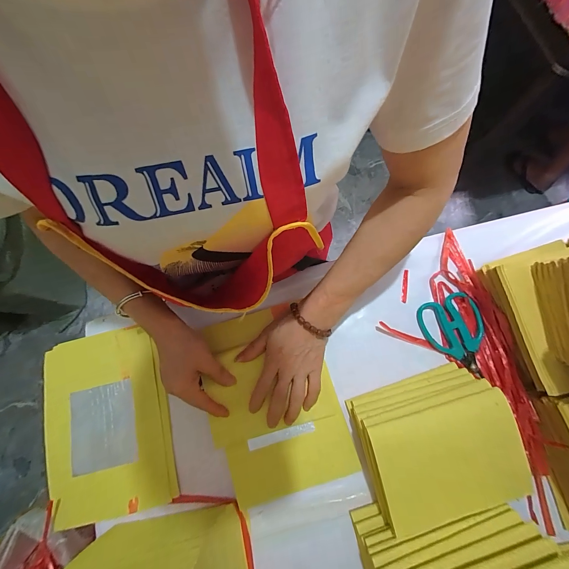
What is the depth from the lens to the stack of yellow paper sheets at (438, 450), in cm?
32.6
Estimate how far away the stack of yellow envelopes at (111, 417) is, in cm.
38.4
